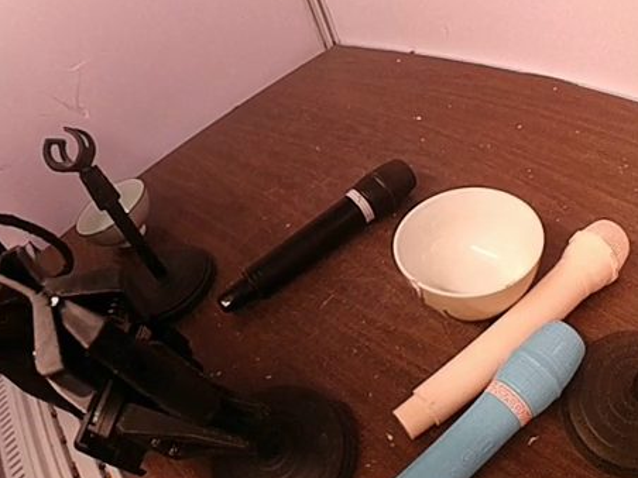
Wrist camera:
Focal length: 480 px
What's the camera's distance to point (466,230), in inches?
15.7 in

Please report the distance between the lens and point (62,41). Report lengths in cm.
66.2 cm

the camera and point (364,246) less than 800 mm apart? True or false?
True

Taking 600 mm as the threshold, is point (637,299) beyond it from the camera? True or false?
False

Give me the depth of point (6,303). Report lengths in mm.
249 mm

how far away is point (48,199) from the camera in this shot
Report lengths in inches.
29.1 in

